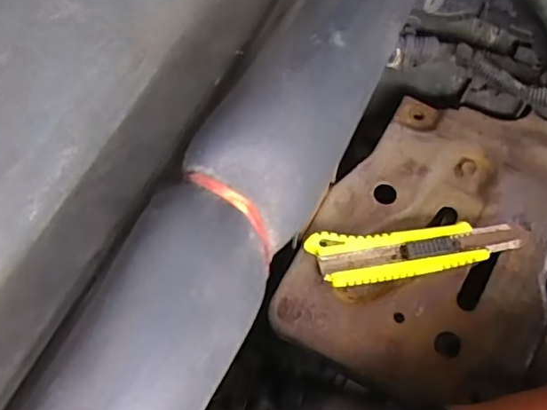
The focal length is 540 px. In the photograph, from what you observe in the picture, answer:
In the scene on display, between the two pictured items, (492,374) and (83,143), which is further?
(492,374)

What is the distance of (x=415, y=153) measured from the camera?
0.426 meters

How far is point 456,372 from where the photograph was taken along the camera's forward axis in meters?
0.371

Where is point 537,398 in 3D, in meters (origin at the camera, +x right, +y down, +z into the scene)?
(0.151, 0.110, 0.314)

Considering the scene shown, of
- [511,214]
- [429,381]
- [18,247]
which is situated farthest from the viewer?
[511,214]

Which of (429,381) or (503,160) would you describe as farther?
(503,160)

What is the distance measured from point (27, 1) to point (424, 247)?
1.069 ft

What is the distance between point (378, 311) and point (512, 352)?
0.093 m

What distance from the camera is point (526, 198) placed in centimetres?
41.9

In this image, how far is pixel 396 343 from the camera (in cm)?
37.5

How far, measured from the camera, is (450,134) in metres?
0.435

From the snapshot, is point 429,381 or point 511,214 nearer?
point 429,381

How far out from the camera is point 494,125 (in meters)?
0.436

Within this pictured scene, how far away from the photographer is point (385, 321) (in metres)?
0.381

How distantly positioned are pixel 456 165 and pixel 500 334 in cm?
13.5

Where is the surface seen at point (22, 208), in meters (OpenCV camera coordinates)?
(-0.046, 0.001, 0.096)

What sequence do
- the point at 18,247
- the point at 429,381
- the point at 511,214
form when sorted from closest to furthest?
the point at 18,247, the point at 429,381, the point at 511,214

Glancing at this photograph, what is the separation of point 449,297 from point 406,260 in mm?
41

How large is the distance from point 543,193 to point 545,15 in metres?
0.142

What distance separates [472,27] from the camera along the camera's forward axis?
0.414m

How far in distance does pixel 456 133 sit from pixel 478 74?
0.053m

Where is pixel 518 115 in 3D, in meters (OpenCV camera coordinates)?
(0.197, -0.072, 0.442)

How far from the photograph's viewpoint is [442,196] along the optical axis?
1.380 ft
